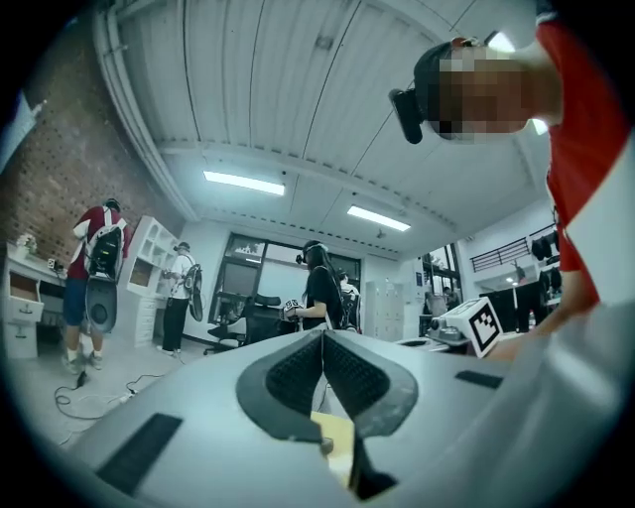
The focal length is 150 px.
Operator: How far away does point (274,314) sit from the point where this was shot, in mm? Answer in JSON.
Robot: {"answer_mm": 1934}
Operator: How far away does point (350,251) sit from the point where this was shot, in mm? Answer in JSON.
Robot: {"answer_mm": 4102}
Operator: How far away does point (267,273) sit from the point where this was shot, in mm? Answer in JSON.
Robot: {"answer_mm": 3502}
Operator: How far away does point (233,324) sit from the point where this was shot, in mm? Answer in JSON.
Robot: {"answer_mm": 1948}
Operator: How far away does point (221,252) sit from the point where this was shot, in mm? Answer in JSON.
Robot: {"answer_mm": 3113}
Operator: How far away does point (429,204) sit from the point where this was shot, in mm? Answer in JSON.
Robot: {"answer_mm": 2312}
